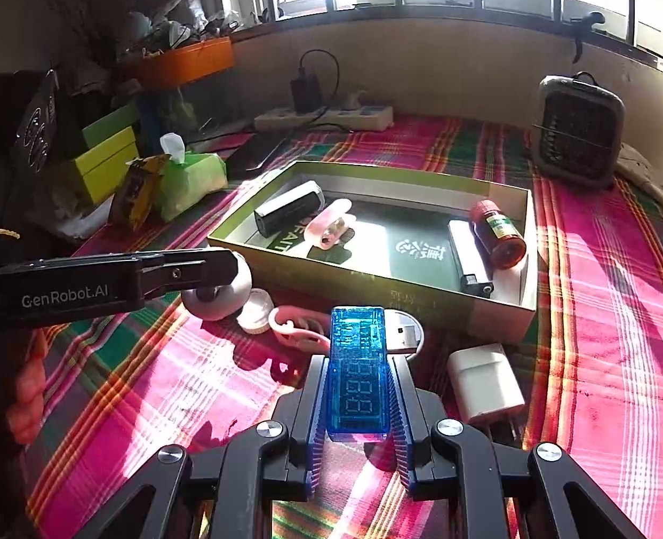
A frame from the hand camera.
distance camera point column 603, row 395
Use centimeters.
around 13.8 centimeters
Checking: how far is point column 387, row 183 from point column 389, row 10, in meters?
around 0.407 meters
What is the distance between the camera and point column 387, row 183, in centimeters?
around 31.1 centimeters
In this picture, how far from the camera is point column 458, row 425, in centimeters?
around 7.4 centimeters
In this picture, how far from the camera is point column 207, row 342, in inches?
around 8.6 inches
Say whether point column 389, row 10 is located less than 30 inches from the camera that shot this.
yes
